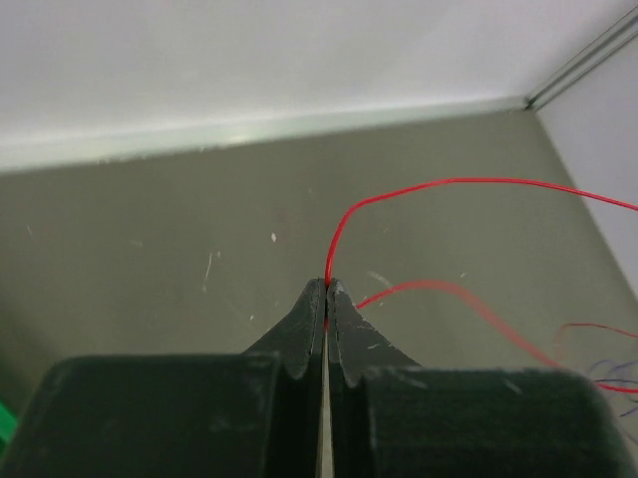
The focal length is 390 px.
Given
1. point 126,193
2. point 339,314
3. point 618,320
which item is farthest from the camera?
point 618,320

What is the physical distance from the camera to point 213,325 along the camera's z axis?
374 millimetres

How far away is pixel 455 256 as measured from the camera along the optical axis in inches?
20.13

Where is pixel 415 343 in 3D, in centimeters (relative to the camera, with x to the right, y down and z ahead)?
(10.5, 11.9, 44.6)

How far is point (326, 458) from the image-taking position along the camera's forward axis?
3.70 inches

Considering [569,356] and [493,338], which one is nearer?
[493,338]

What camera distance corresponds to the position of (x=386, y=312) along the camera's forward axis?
0.446 metres

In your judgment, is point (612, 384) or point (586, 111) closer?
point (612, 384)

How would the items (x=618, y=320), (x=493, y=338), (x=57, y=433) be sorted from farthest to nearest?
1. (x=618, y=320)
2. (x=493, y=338)
3. (x=57, y=433)

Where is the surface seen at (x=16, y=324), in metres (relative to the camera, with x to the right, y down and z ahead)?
(-0.254, 0.070, 0.318)

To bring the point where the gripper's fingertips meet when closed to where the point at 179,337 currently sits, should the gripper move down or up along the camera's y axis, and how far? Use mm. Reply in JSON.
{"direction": "down", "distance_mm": 71}

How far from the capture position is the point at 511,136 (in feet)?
2.124

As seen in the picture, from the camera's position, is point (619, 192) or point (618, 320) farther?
point (619, 192)

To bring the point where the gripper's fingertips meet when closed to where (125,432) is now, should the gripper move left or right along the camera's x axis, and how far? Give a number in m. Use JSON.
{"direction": "left", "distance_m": 0.017}

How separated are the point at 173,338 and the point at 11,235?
0.167m

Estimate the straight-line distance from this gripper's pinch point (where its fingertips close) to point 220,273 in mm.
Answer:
266

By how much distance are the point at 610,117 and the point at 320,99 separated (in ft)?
1.629

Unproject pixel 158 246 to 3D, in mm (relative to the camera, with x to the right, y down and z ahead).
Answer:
(-163, 7, 380)

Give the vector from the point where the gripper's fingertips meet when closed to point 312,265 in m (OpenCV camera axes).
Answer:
(-0.014, 0.009, 0.284)

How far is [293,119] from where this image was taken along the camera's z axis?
496 mm

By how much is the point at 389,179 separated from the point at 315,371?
0.467 meters

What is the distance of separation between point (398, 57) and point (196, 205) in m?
0.296

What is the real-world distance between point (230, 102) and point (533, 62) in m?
0.483

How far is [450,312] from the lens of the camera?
1.566 feet

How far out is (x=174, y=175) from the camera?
412 millimetres

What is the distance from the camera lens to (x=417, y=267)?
0.483 meters
